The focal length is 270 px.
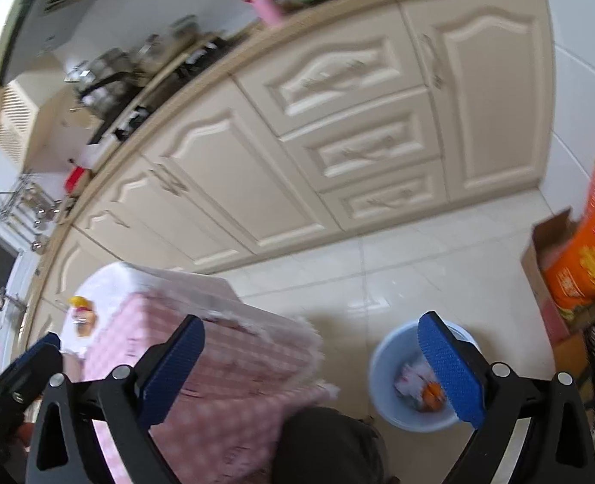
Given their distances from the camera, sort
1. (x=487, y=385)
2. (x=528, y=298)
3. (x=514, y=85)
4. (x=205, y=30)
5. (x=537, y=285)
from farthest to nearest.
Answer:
(x=205, y=30), (x=528, y=298), (x=537, y=285), (x=514, y=85), (x=487, y=385)

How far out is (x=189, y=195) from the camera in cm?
85.9

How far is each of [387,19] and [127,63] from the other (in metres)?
0.98

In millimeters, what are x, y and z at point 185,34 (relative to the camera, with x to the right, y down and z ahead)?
(-372, -662, 603)

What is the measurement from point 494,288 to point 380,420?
541 mm

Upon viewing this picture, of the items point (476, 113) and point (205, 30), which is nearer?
point (476, 113)

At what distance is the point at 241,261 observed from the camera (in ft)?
4.02

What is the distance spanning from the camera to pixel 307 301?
1.00 m

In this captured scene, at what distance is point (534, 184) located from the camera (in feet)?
2.26

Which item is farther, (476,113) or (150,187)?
(150,187)

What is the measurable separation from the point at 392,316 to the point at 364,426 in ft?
1.77

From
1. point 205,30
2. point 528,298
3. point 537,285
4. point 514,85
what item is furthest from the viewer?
point 205,30

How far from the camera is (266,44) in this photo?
449mm

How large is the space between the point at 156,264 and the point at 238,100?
106.8cm

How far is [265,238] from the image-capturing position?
1057mm

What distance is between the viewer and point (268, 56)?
473 millimetres

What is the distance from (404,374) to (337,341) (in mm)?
277

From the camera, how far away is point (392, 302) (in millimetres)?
828

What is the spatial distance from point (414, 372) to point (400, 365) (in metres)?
0.05

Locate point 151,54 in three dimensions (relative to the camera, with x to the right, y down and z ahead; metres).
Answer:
(-0.465, -0.579, 0.580)

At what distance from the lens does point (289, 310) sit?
102.0cm

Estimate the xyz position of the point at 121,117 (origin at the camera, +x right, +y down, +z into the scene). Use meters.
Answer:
(-0.629, -0.433, 0.712)
